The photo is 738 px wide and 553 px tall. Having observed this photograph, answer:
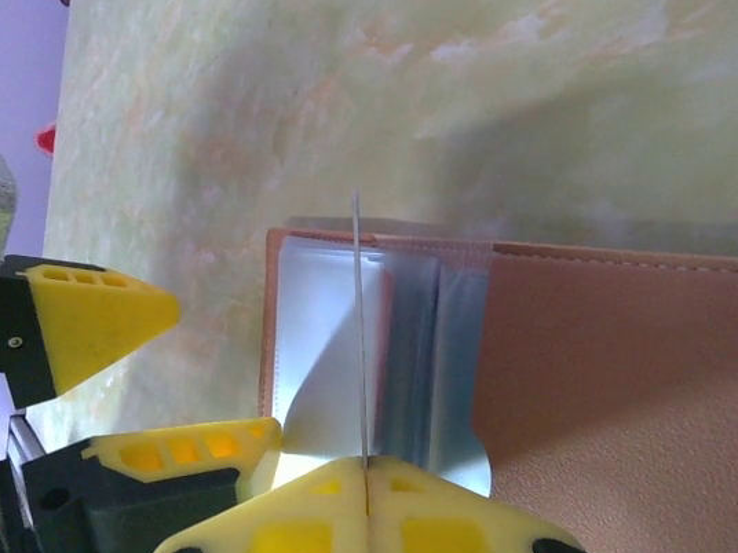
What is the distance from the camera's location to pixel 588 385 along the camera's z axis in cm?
11.0

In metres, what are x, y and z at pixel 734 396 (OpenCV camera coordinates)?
(0.062, 0.021, 0.092)

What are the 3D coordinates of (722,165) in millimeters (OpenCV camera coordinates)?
(64, -20, 97)

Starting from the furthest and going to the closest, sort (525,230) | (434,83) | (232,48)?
(232,48) > (434,83) > (525,230)

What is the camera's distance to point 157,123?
0.32m

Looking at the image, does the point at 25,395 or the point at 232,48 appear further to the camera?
the point at 232,48

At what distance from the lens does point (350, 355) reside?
15.9 cm

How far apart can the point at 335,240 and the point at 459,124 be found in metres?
0.06

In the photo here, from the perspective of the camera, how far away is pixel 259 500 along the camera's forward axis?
76mm

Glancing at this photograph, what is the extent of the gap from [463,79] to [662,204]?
64 mm

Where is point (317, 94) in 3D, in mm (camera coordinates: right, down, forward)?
(-19, -67, 195)

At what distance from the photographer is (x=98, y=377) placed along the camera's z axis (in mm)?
368

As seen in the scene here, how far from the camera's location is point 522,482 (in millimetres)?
120

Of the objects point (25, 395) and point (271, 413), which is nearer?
point (271, 413)

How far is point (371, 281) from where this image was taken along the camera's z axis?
15.5cm

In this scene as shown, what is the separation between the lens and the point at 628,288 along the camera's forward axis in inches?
4.10

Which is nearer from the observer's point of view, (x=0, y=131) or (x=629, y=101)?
(x=629, y=101)

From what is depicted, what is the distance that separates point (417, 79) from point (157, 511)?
13.5 centimetres

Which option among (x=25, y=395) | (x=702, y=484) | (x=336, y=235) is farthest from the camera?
(x=25, y=395)

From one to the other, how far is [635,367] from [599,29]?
0.07 metres

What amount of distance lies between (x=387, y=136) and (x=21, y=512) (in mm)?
144

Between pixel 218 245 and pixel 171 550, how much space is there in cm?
19.4

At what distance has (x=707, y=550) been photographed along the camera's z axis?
94mm
